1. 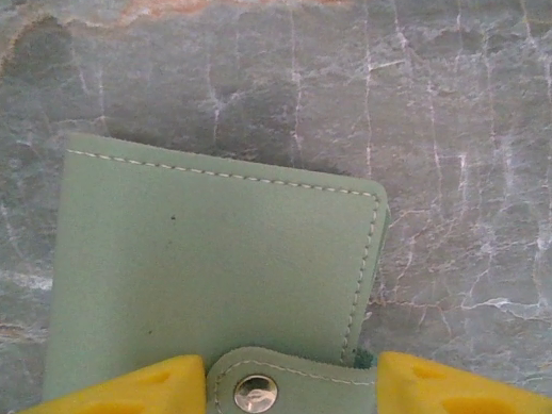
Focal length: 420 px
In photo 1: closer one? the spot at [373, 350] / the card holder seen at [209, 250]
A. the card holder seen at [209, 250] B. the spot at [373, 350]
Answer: A
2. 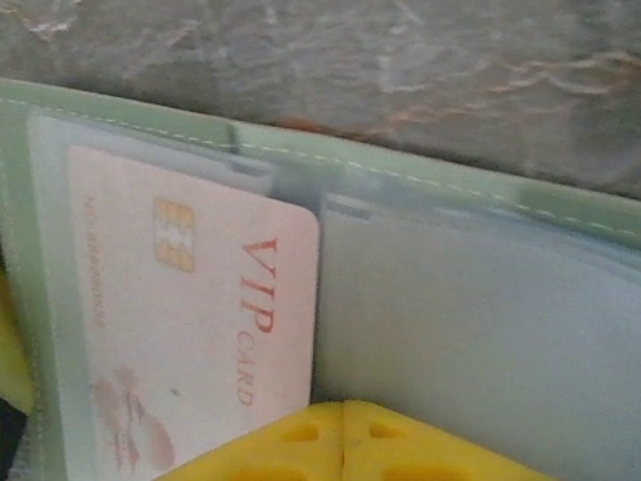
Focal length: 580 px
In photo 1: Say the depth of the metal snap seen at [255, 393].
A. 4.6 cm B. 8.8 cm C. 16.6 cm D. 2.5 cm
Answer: B
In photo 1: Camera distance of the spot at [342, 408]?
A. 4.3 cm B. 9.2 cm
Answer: B
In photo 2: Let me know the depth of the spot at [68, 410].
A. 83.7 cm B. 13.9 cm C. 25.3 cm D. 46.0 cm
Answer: B
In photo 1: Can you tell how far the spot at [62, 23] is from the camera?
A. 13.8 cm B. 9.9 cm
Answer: B
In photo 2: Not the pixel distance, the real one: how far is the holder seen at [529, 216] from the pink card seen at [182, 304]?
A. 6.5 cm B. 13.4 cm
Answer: A
